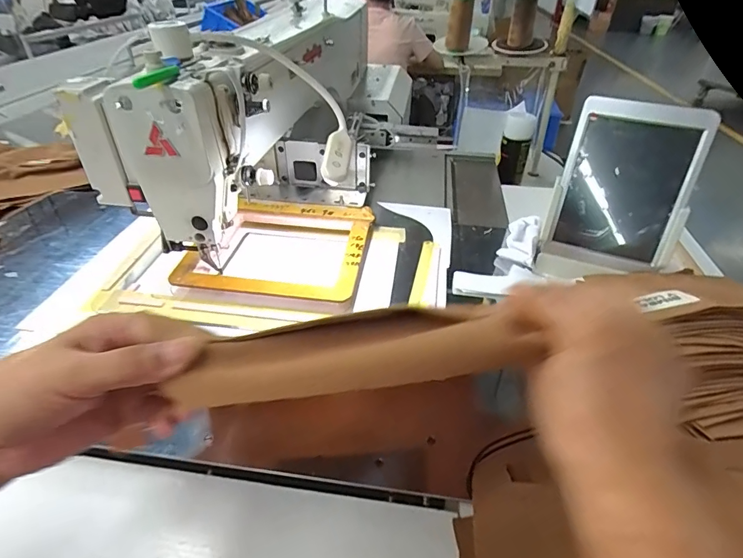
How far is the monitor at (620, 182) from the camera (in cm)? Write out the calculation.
Endpoints: (660, 103), (604, 267)
Actual size ≈ 21.9 cm
Apparent size = √((660 − 604)² + (267 − 103)²) = 173 px
Focal length ≈ 430 px
Depth = focal length × actual size ÷ apparent size = 430 × 21.9 ÷ 173 = 54.4 cm
